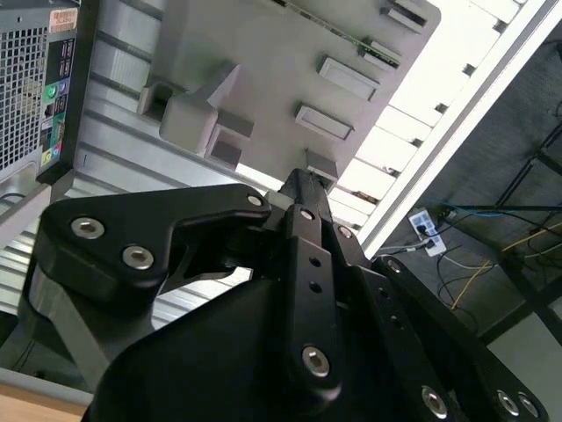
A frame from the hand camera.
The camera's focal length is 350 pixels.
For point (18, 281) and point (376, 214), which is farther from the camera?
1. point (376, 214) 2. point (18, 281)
2
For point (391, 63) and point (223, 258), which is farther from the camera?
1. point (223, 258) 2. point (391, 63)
2
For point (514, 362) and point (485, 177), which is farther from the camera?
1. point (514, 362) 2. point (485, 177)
1
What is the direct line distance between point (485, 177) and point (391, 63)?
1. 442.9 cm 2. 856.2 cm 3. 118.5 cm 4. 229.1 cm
3
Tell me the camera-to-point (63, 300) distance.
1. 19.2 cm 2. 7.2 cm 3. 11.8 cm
2
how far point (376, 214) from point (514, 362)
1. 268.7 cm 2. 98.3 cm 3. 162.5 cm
3
